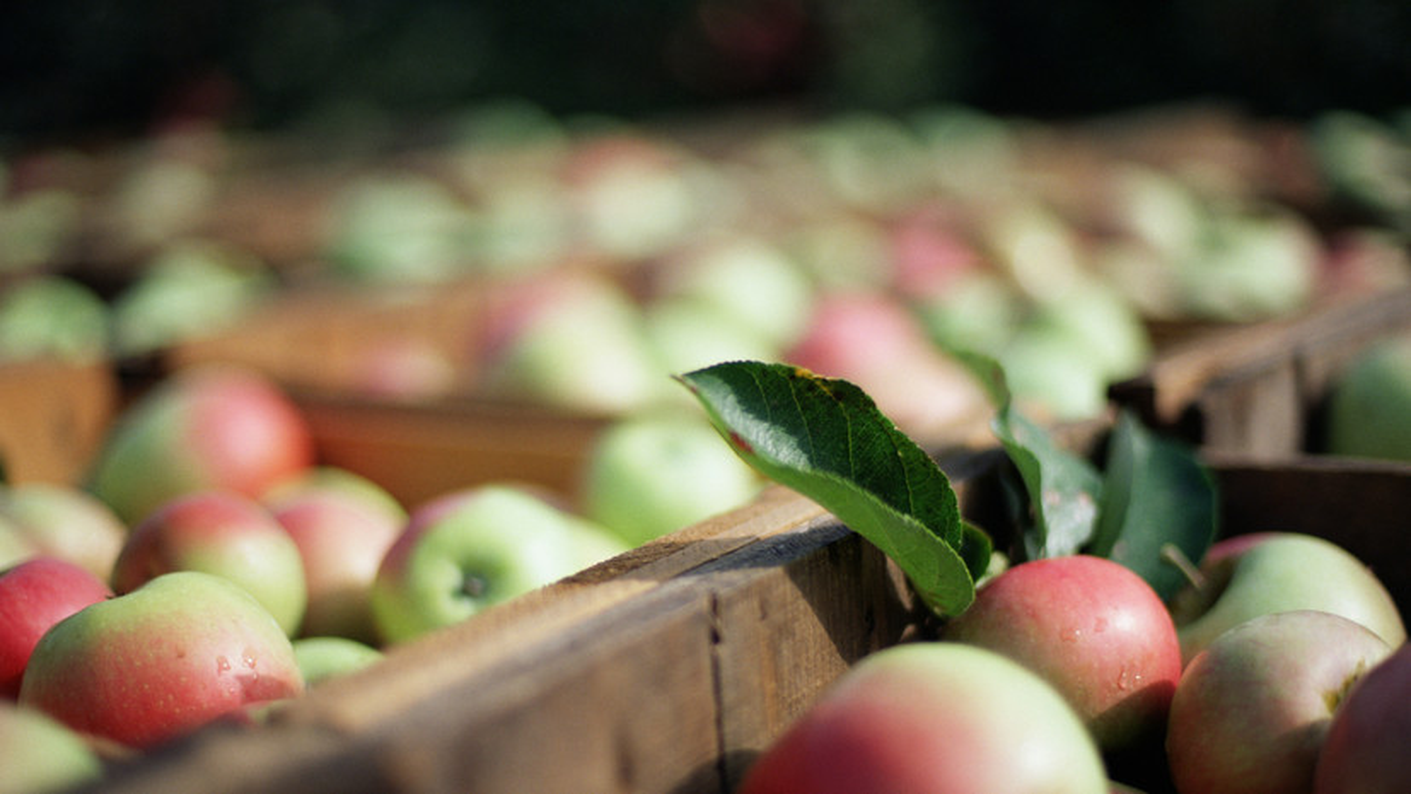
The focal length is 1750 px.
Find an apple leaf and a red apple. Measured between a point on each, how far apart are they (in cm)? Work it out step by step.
Apple leaf: pixel (848, 468), depth ~ 45.5 cm
Red apple: pixel (162, 659), depth ~ 45.0 cm
Difference across the image ~ 18.3 cm
Depth difference = 45.5 - 45.0 = 0.5 cm
Total distance = sqrt(difference across the image**2 + depth difference**2) = sqrt(18.3**2 + 0.5**2) = 18.3 cm
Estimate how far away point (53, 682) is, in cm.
44.8
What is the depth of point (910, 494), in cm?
45.8
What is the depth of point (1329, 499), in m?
0.585
